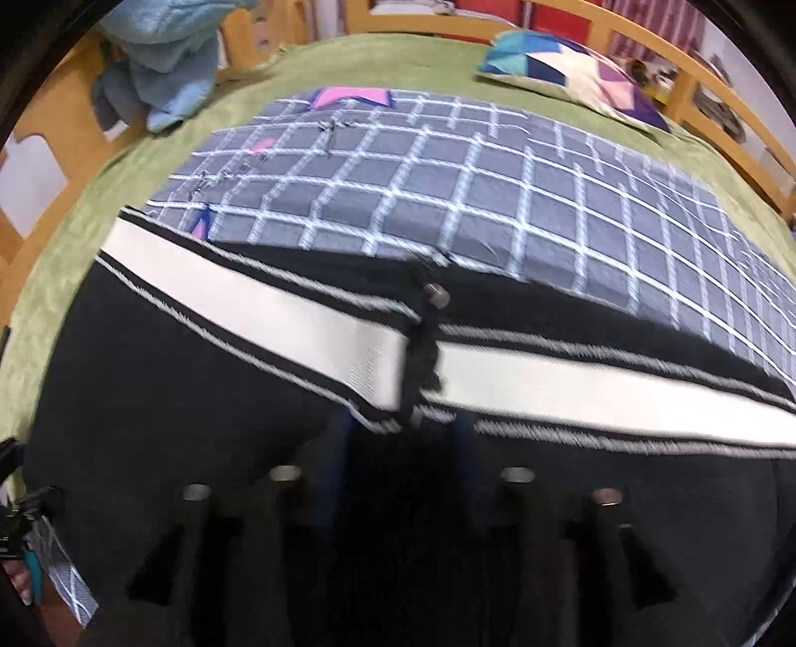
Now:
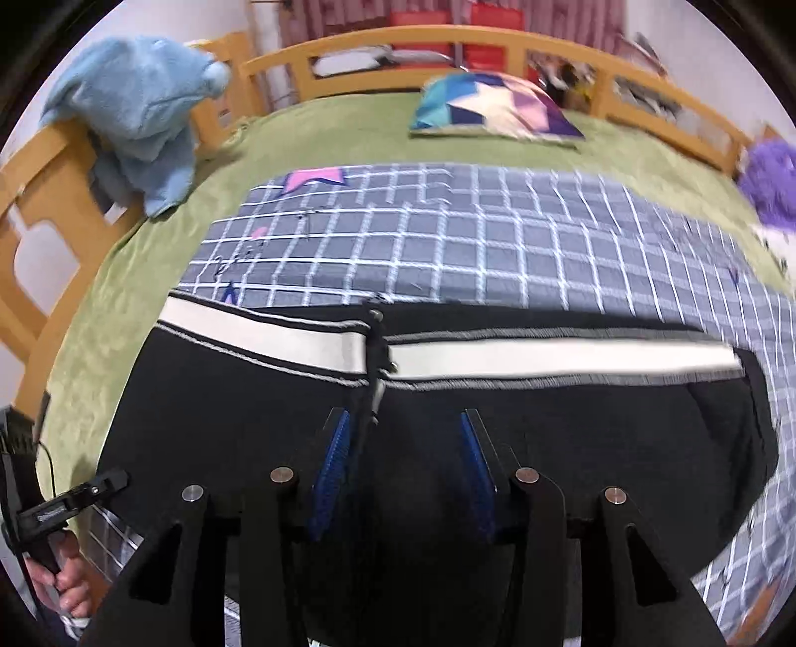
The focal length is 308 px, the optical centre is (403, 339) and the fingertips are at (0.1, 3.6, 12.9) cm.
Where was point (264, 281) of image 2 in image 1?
[251, 204]
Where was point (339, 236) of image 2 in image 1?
[374, 157]
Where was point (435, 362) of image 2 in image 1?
[511, 387]
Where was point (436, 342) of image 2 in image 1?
[517, 351]
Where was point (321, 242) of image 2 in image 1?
[346, 161]
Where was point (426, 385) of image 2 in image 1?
[490, 426]
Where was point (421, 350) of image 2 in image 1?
[490, 360]
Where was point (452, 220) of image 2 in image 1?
[542, 169]
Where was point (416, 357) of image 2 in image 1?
[479, 370]
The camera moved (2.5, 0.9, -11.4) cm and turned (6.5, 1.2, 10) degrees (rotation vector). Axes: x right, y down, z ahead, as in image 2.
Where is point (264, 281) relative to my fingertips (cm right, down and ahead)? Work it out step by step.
Match in image 1: (251, 204)
Lens distortion: too large to triangulate
Estimated depth ~ 31.3 cm
Right of the camera ~ -15.5 cm
Down from the camera ~ -6.5 cm
From the fingertips = (right, down, depth) - fingertips = (-15.5, -6.5, 31.3) - (0.1, 3.6, 12.9) = (-15.6, -10.1, 18.4) cm
If I closed now, would that point be between the fingertips? no
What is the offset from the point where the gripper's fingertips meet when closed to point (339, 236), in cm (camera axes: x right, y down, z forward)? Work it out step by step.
Match in image 1: (374, 157)
Lens distortion: too large to triangulate
Estimated depth ~ 33.3 cm
Right of the camera ~ -7.4 cm
Down from the camera ~ -11.9 cm
From the fingertips = (right, down, depth) - fingertips = (-7.4, -11.9, 33.3) - (0.1, 3.6, 12.9) = (-7.5, -15.5, 20.4) cm
If I closed now, would that point be between the fingertips? no
